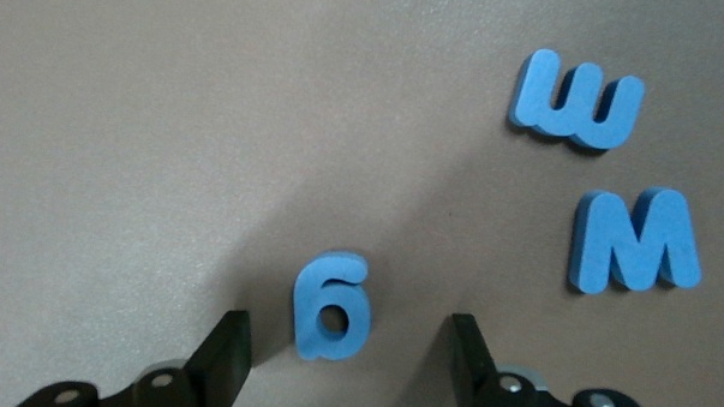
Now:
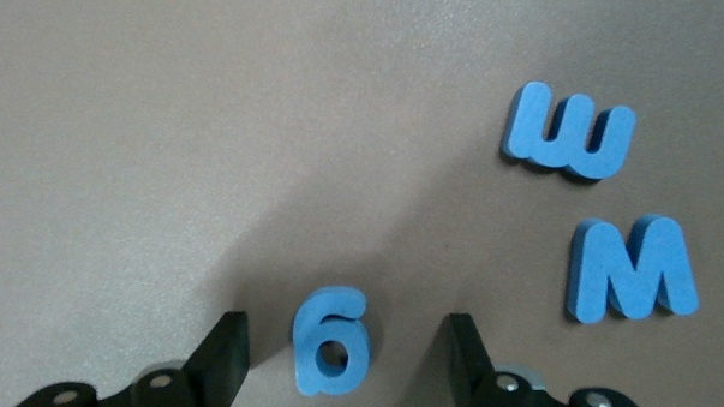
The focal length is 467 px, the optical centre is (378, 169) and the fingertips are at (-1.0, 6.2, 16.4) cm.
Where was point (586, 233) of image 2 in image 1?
[591, 204]
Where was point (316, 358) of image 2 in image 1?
[316, 322]
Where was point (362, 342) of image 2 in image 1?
[363, 308]
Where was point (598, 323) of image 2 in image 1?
[600, 294]
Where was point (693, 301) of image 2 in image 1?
[696, 274]
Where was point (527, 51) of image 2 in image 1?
[537, 19]
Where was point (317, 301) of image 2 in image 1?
[318, 265]
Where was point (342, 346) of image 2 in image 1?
[343, 311]
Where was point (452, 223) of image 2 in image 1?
[456, 191]
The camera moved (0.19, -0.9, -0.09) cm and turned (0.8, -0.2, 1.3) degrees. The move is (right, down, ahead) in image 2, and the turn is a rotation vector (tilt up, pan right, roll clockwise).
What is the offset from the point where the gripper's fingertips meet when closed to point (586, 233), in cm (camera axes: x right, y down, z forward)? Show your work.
Match in image 1: (591, 204)
Lens distortion: small
Corrected for the turn = (591, 204) rotated by (-0.8, 0.2, -1.3) degrees = (594, 206)
Shift in y = 206 − 233 = -27 px
Pixels from centre = 206 − 169 = 37 px
Depth = (focal length × move down − pixels from centre × move ahead) / shift = (467 × (-0.9) − 37 × (-0.09)) / (-27) = (-420.3 − (-3.33)) / (-27) = -416.97 / (-27) = 15.4 cm
Right of the camera = (x − centre x) × depth / focal length = (586 − 378) × 15.4 / 467 = 6.9 cm
Down from the camera = (y − centre y) × depth / focal length = (233 − 169) × 15.4 / 467 = 2.1 cm
From the fingertips = (right, down, depth) − fingertips = (6.9, 2.1, 15.4) − (-1.0, 6.2, 16.4) = (7.9, -4.1, -1.0) cm
Between the fingers? no
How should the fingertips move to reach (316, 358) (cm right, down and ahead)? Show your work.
Match in image 1: (316, 322)
Lens distortion: small
Corrected for the turn = (316, 322) rotated by (-0.8, 0.2, -1.3) degrees = (321, 331)
Shift in y = 331 − 358 = -27 px
Pixels from centre = 331 − 169 = 162 px
Depth = (focal length × move down − pixels from centre × move ahead) / shift = (467 × (-0.9) − 162 × (-0.09)) / (-27) = (-420.3 − (-14.58)) / (-27) = -405.72 / (-27) = 15.0 cm
Right of the camera = (x − centre x) × depth / focal length = (316 − 378) × 15.0 / 467 = -2.0 cm
Down from the camera = (y − centre y) × depth / focal length = (358 − 169) × 15.0 / 467 = 6.1 cm
From the fingertips = (right, down, depth) − fingertips = (-2.0, 6.1, 15.0) − (-1.0, 6.2, 16.4) = (-1.0, -0.1, -1.4) cm
Between the fingers? yes
